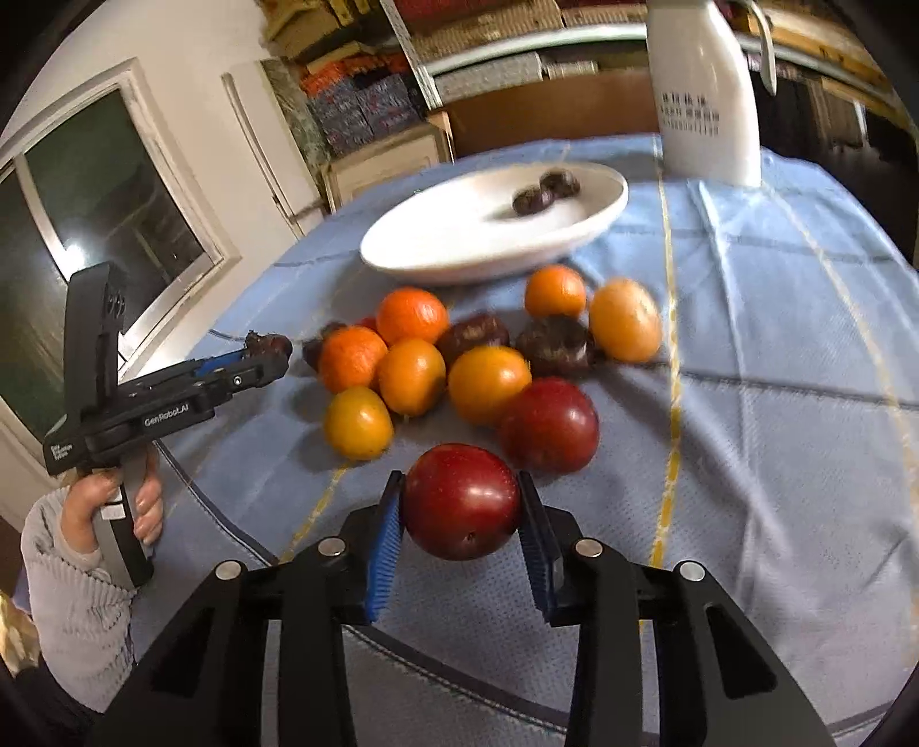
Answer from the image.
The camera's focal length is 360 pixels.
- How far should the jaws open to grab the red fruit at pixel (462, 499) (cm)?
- Just about 3.7 cm.
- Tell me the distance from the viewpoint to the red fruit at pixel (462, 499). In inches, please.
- Roughly 3.8 in.
